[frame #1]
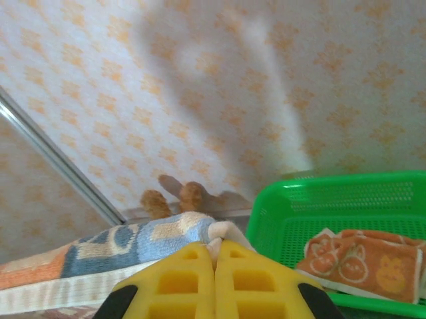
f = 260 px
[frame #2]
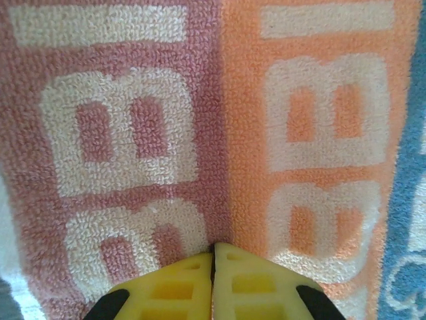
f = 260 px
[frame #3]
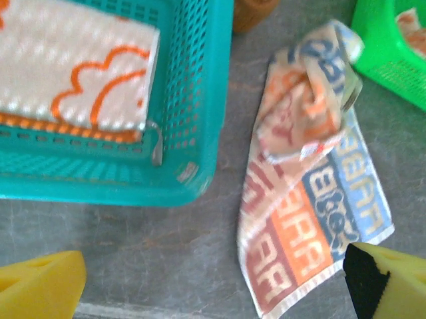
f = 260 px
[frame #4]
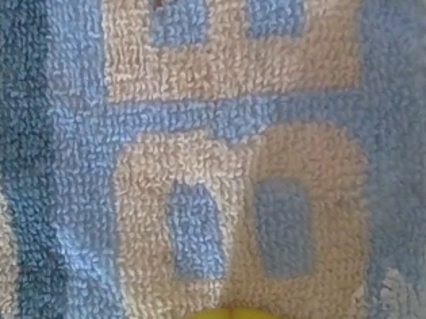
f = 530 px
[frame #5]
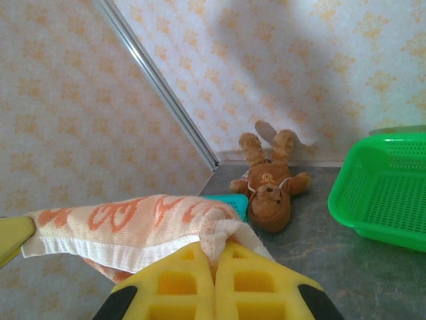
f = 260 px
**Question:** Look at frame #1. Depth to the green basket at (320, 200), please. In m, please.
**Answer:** 0.595 m.

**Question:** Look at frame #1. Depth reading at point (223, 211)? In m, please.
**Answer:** 0.786 m.

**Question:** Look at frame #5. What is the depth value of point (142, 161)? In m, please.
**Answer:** 0.879 m.

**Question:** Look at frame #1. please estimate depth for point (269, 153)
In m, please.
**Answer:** 0.614 m.

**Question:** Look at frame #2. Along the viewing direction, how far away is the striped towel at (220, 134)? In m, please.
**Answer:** 0.087 m.

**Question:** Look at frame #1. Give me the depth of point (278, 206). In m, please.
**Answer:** 0.626 m.

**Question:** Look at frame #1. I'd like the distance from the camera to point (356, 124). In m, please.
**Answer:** 0.515 m.

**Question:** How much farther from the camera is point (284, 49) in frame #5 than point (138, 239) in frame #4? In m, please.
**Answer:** 0.528 m.

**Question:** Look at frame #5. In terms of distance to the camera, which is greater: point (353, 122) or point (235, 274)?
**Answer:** Point (353, 122).

